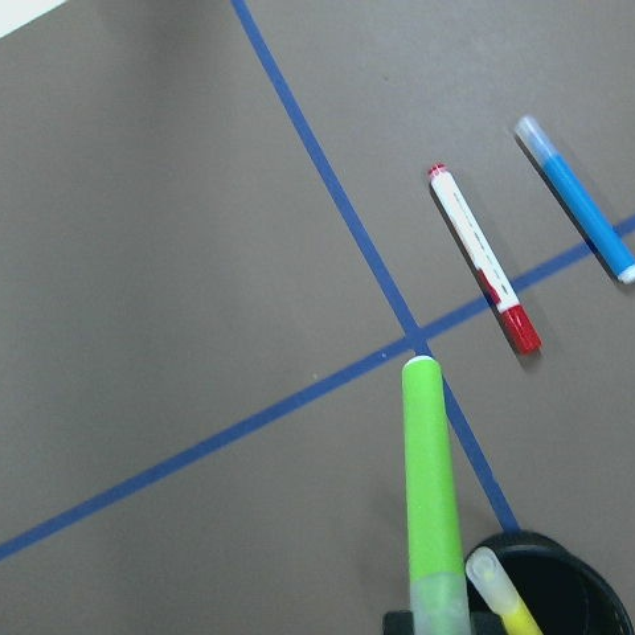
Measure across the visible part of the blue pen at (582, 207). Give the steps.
Real size: about 13.8 cm
Edges: (520, 120), (634, 280)
Apparent size = sqrt((634 - 520)^2 + (280 - 120)^2) = 196 px
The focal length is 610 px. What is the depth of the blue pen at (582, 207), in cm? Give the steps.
Depth = focal length * real size / apparent size = 610 * 13.8 / 196 = 42.9 cm
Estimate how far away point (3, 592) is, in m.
0.422
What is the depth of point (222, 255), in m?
0.456
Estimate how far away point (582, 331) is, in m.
0.406
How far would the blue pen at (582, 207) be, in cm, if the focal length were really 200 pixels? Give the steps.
Depth = focal length * real size / apparent size = 200 * 13.8 / 196 = 14.1 cm
